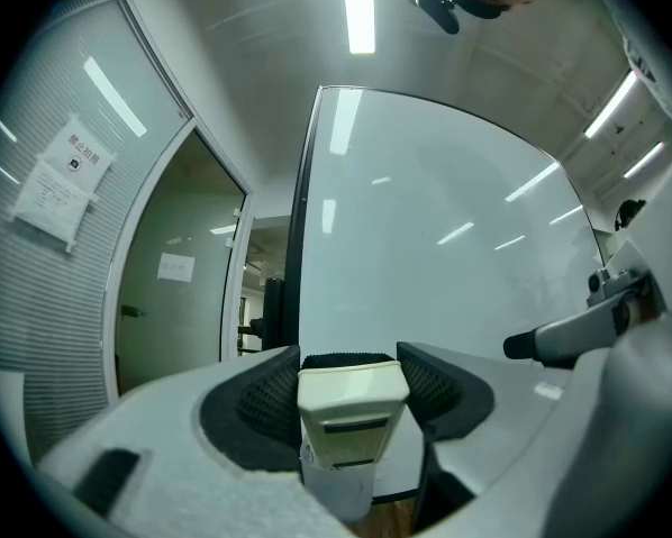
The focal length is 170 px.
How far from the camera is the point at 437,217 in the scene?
226 millimetres

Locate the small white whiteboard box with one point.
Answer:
[338, 491]

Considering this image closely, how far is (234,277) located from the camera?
1.415 meters

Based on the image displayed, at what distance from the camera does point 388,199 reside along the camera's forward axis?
0.233 meters

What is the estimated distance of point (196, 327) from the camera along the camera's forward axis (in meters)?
1.061

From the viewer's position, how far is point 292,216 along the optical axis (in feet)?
0.725

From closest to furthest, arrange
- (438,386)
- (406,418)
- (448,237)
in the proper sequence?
(438,386) < (406,418) < (448,237)

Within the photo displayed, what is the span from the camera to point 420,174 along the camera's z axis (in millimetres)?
248

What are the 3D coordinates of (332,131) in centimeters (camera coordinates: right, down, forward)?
(-1.0, -26.8, 27.7)

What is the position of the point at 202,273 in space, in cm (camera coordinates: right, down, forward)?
(-105.7, 3.9, 116.1)

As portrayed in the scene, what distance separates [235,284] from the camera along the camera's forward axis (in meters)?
1.415

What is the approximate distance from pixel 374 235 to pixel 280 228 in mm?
1923

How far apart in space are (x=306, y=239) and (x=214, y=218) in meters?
1.481

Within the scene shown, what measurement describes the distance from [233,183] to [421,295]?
1834 mm

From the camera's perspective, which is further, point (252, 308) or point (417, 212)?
point (252, 308)

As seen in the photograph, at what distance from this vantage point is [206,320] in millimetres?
1168

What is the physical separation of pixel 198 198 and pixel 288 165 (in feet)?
3.856

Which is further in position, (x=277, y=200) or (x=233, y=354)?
(x=277, y=200)

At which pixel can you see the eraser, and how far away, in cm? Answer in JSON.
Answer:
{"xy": [351, 412], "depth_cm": 5.9}
